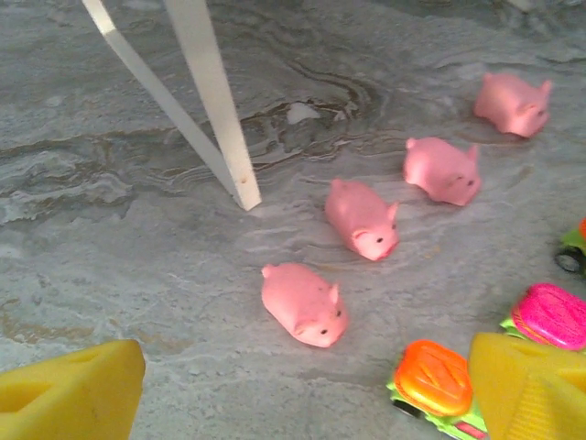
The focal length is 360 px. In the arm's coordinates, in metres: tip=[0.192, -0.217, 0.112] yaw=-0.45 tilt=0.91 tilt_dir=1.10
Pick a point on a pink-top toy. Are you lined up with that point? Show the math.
Pink-top toy: at (549, 316)
Going straight down, the gripper lands at: (298, 378)
Gap right in the picture ≈ 0.112 m
Gap up in the picture ≈ 0.023 m
Picture right, in the arm's axes = (cos(yaw), sin(yaw)) = (cos(-0.45), sin(-0.45)) = (0.900, -0.435)
Picture up, in the arm's axes = (-sin(yaw), cos(yaw)) = (0.435, 0.900)
Move = gap right × picture right + gap up × picture up = 0.112 × (0.900, -0.435) + 0.023 × (0.435, 0.900) = (0.111, -0.028) m
New position = tip + move = (0.192, -0.217) + (0.111, -0.028) = (0.303, -0.245) m
Length of the move = √(0.111² + (-0.028)²) = 0.114 m
Lined up (within 0.02 m)? 0.114 ≥ 0.02, so no
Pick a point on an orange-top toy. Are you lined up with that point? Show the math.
Orange-top toy: at (432, 376)
Going straight down, the gripper lands at: (298, 378)
Gap right in the picture ≈ 0.055 m
Gap up in the picture ≈ -0.001 m
Picture right, in the arm's axes = (cos(yaw), sin(yaw)) = (cos(-0.45), sin(-0.45)) = (0.900, -0.435)
Picture up, in the arm's axes = (-sin(yaw), cos(yaw)) = (0.435, 0.900)
Move = gap right × picture right + gap up × picture up = 0.055 × (0.900, -0.435) + (-0.001) × (0.435, 0.900) = (0.049, -0.025) m
New position = tip + move = (0.192, -0.217) + (0.049, -0.025) = (0.241, -0.242) m
Length of the move = √(0.049² + (-0.025)²) = 0.055 m
Lined up (within 0.02 m)? 0.055 ≥ 0.02, so no
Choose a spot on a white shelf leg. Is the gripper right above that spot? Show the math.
White shelf leg: at (215, 101)
Going straight down, the gripper lands at: (298, 378)
Gap right in the picture ≈ -0.032 m
Gap up in the picture ≈ 0.091 m
Picture right, in the arm's axes = (cos(yaw), sin(yaw)) = (cos(-0.45), sin(-0.45)) = (0.900, -0.435)
Picture up, in the arm's axes = (-sin(yaw), cos(yaw)) = (0.435, 0.900)
Move = gap right × picture right + gap up × picture up = -0.032 × (0.900, -0.435) + 0.091 × (0.435, 0.900) = (0.011, 0.096) m
New position = tip + move = (0.192, -0.217) + (0.011, 0.096) = (0.203, -0.121) m
Length of the move = √(0.011² + 0.096²) = 0.097 m
Lined up (within 0.02 m)? 0.097 ≥ 0.02, so no
